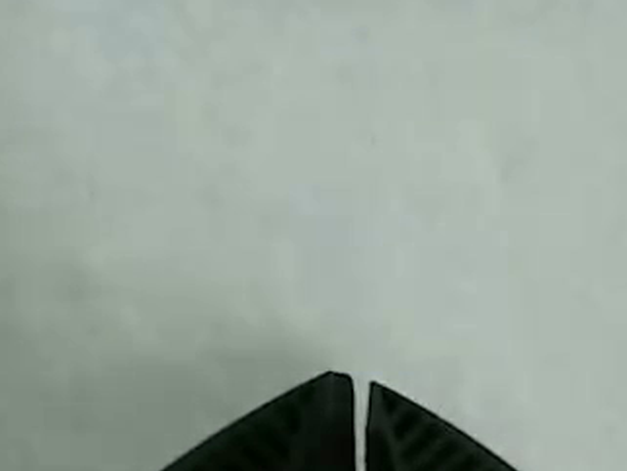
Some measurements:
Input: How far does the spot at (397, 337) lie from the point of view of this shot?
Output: I'd estimate 138 millimetres.
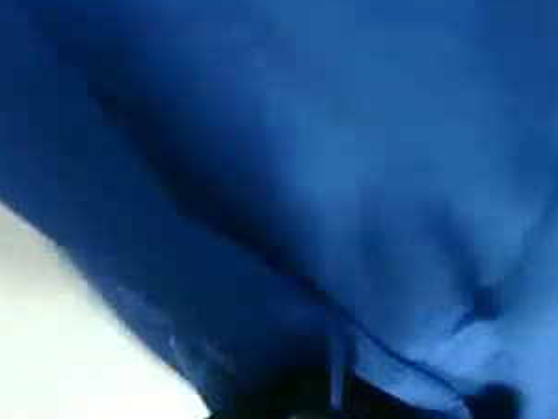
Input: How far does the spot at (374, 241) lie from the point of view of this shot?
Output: I'd estimate 138 millimetres.
